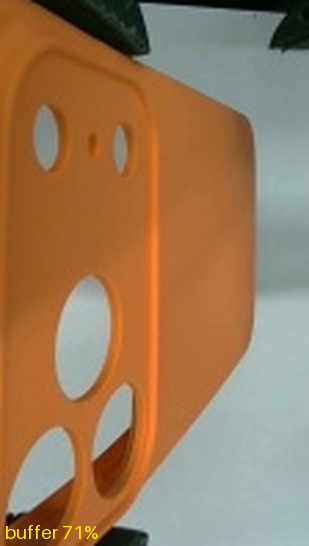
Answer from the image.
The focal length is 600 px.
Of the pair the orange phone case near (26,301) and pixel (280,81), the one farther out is pixel (280,81).
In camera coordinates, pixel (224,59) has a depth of 225 millimetres.
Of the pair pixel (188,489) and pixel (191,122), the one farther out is pixel (188,489).
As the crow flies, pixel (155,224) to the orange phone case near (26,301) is 33 millimetres.
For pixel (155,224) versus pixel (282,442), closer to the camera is pixel (155,224).
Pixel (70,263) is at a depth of 70 millimetres.
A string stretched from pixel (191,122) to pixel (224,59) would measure 131 millimetres.
